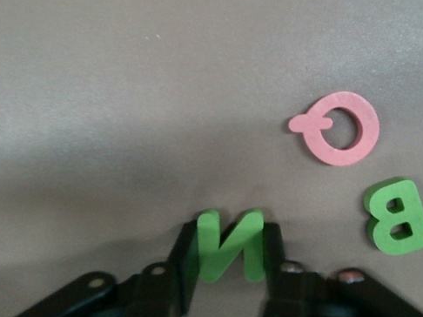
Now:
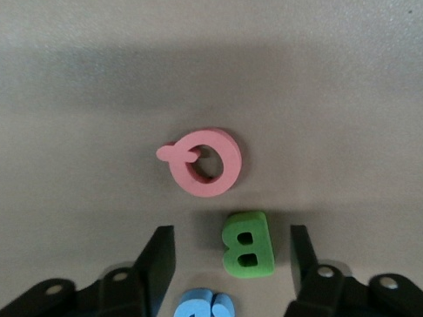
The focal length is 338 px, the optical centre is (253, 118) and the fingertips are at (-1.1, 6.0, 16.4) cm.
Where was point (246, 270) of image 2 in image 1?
[402, 243]
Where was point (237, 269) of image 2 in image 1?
[391, 244]
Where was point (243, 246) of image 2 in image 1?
[394, 215]
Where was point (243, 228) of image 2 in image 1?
[391, 193]
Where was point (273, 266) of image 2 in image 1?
out of view
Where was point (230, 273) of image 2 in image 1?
[383, 251]
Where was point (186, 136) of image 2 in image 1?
[319, 101]
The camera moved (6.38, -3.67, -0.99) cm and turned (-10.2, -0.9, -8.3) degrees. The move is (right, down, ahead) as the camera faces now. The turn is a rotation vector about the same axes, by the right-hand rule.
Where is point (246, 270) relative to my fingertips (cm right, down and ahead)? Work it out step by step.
Same point in image 1: (402, 243)
Lens distortion: small
Corrected for the turn = (402, 243) rotated by (10.2, 0.9, 8.3) degrees = (386, 198)
Parallax in x = 386 - 246 = 140 px
Pixels from centre = 386 - 253 = 133 px
Depth = (focal length * move right - pixels from centre * move ahead) / parallax = (338 * 6.38 - 133 * (-0.99)) / 140 = (2156.44 - (-131.67)) / 140 = 2288.11 / 140 = 16.3 cm
Right of the camera = (x - centre x) * depth / focal length = (246 - 253) * 16.3 / 338 = -0.3 cm
Down from the camera = (y - centre y) * depth / focal length = (270 - 118) * 16.3 / 338 = 7.3 cm
Offset = (right, down, depth) - fingertips = (-0.3, 7.3, 16.3) - (-1.1, 6.0, 16.4) = (0.8, 1.3, -0.1) cm
If I closed now, would that point be between the fingertips? maybe
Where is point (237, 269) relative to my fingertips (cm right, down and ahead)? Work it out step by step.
Same point in image 1: (391, 244)
Lens distortion: small
Corrected for the turn = (391, 244) rotated by (10.2, 0.9, 8.3) degrees = (375, 198)
Parallax in x = 375 - 237 = 138 px
Pixels from centre = 375 - 253 = 122 px
Depth = (focal length * move right - pixels from centre * move ahead) / parallax = (338 * 6.38 - 122 * (-0.99)) / 138 = (2156.44 - (-120.78)) / 138 = 2277.22 / 138 = 16.5 cm
Right of the camera = (x - centre x) * depth / focal length = (237 - 253) * 16.5 / 338 = -0.8 cm
Down from the camera = (y - centre y) * depth / focal length = (269 - 118) * 16.5 / 338 = 7.4 cm
Offset = (right, down, depth) - fingertips = (-0.8, 7.4, 16.5) - (-1.1, 6.0, 16.4) = (0.3, 1.4, 0.1) cm
If I closed now, would that point be between the fingertips? maybe
